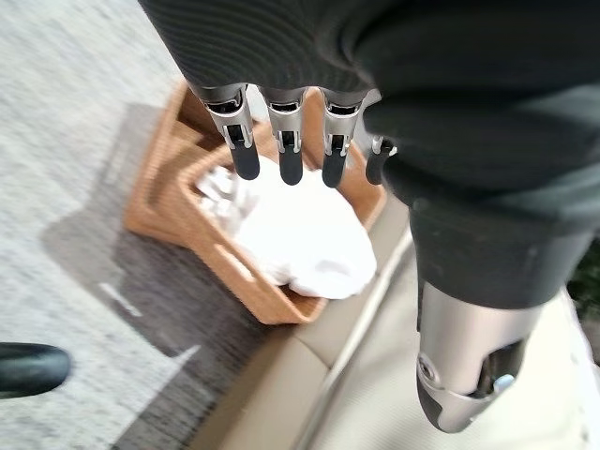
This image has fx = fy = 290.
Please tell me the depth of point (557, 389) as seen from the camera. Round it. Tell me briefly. 42 centimetres from the camera.
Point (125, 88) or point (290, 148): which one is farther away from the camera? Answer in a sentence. The farther one is point (125, 88).
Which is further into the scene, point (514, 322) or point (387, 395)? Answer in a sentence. Point (387, 395) lies farther out.
